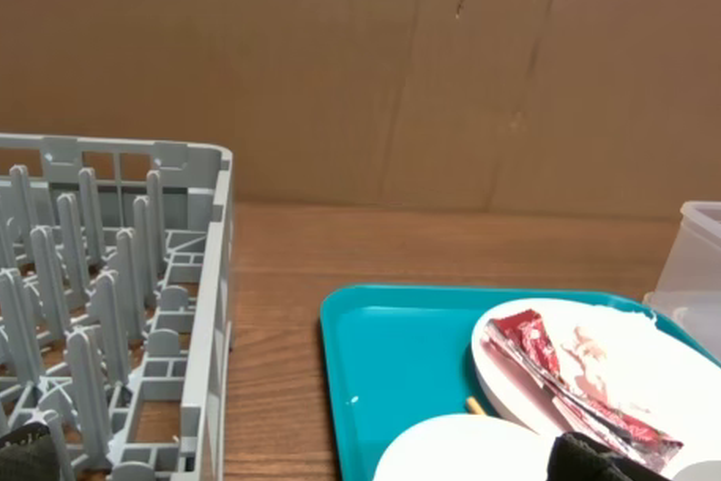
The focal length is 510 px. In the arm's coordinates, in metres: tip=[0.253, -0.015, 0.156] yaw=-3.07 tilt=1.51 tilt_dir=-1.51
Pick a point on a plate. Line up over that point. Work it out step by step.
Plate: pixel (702, 406)
Spot straight below the gripper: below the picture
Gap right in the picture ~ 0.292 m
Gap up in the picture ~ 0.195 m
Picture right, in the arm's axes = (cos(yaw), sin(yaw)) = (cos(-3.07), sin(-3.07)) = (-0.997, -0.072)
Picture up, in the arm's axes = (-sin(yaw), cos(yaw)) = (0.072, -0.997)
Move = gap right * picture right + gap up * picture up = 0.292 * (-0.997, -0.072) + 0.195 * (0.072, -0.997) = (-0.277, -0.215) m
Goal = tip + move = (0.253, -0.015) + (-0.277, -0.215) = (-0.024, -0.230) m
Length of the move = sqrt((-0.277)**2 + (-0.215)**2) = 0.351 m
Lined up already (within 0.02 m)? 0.351 >= 0.02, so no
